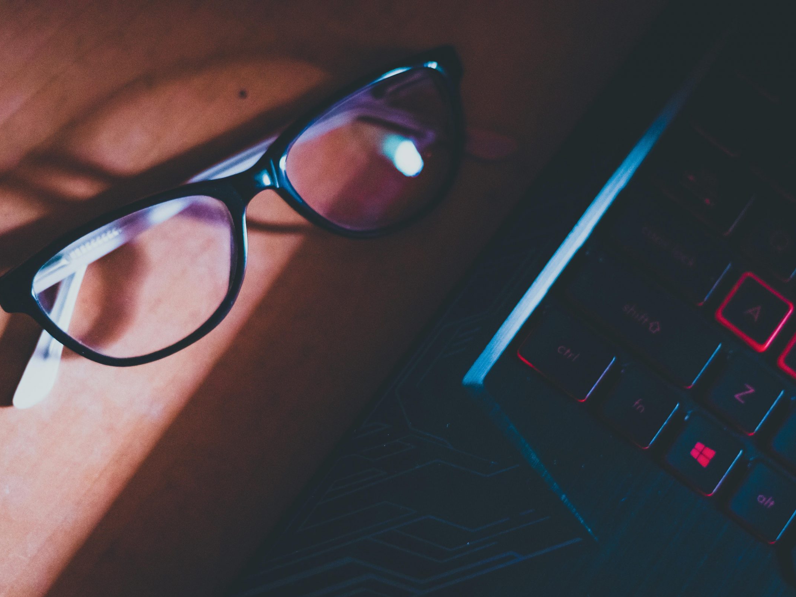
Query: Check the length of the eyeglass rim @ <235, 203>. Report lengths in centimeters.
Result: About 12.8 cm.
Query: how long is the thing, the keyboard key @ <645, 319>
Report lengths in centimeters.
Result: I'd put the keyboard key @ <645, 319> at 3.6 cm.
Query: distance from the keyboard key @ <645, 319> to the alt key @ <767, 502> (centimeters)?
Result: About 5.3 cm.
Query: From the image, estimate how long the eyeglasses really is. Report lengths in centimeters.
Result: close to 13.6 cm
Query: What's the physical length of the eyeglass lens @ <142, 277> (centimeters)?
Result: Estimated 5.1 cm.
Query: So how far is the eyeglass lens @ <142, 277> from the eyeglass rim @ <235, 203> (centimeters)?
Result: About 3.1 cm.
